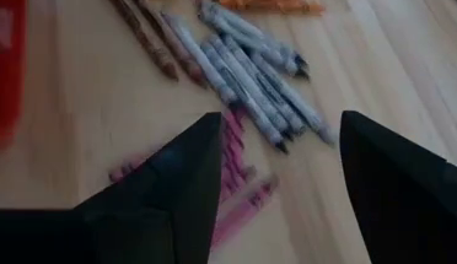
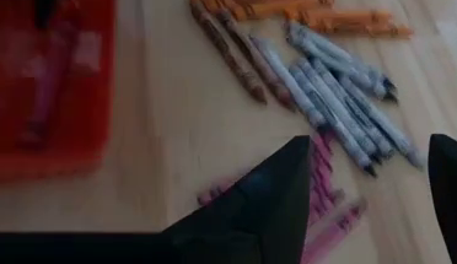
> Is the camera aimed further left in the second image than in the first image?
yes
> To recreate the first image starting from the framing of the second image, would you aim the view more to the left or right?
right
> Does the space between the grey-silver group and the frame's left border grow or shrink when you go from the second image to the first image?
shrink
